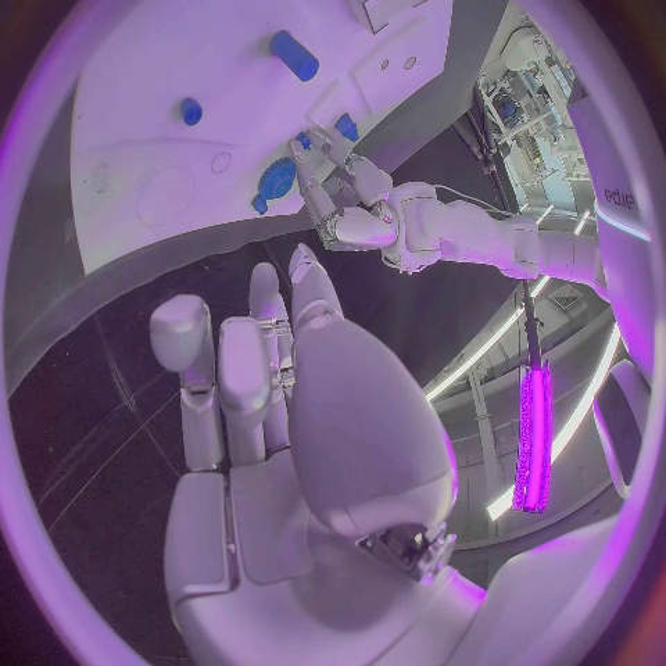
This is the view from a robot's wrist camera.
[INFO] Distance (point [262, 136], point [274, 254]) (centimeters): 75.5
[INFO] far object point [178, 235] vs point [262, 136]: point [178, 235]
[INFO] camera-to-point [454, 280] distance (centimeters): 105.1
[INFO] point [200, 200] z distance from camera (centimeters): 16.5
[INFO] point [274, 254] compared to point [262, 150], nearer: point [262, 150]
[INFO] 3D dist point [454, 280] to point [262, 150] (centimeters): 127.1
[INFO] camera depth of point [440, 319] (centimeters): 113.0
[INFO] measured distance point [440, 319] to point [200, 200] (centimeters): 132.6
